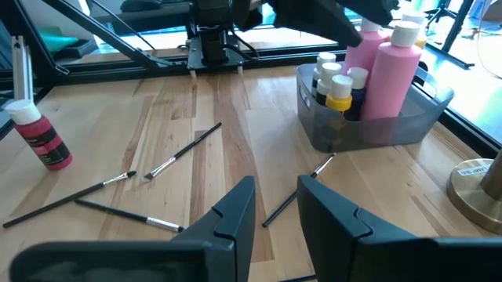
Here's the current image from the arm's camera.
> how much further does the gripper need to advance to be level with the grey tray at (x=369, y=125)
About 231 mm
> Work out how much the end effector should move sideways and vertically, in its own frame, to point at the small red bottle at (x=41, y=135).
286 mm to the left, 50 mm down
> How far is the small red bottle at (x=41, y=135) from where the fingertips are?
About 356 mm
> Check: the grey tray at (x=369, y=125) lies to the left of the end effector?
No
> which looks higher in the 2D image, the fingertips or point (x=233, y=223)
The fingertips
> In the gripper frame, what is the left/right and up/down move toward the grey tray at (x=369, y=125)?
140 mm to the right, 45 mm down
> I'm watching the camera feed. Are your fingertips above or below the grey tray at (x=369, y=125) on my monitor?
Below
